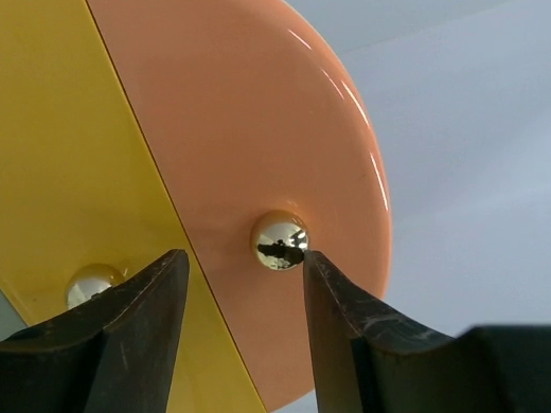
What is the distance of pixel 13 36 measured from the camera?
0.397ft

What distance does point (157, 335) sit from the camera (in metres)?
0.105

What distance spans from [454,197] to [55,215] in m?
0.525

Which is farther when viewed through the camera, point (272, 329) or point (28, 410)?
point (272, 329)

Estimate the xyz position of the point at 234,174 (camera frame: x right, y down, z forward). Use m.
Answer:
(-0.015, -0.011, 0.148)

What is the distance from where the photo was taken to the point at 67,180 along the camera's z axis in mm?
142

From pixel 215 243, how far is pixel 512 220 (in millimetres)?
524

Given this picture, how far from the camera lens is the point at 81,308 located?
8.7 centimetres

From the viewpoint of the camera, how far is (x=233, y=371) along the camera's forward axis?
197 millimetres

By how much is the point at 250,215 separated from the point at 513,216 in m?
0.519

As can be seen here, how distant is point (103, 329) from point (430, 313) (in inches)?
22.47

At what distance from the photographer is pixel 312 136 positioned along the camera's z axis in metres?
0.146

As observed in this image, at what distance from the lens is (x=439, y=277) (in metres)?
0.571

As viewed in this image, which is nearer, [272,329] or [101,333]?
[101,333]

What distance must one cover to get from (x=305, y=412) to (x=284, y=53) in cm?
56.8

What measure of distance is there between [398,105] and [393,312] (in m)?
0.517

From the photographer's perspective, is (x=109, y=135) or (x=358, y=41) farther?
(x=358, y=41)

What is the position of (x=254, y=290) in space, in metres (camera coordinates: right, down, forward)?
(-0.009, 0.035, 0.172)

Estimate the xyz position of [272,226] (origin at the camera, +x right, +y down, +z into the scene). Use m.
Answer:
(-0.001, 0.007, 0.152)

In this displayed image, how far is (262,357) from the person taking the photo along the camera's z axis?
19.3 cm

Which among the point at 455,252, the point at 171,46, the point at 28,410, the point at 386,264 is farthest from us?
the point at 455,252

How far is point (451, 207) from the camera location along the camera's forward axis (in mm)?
566

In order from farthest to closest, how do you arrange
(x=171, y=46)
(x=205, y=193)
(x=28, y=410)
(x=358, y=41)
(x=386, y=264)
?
(x=358, y=41), (x=386, y=264), (x=205, y=193), (x=171, y=46), (x=28, y=410)
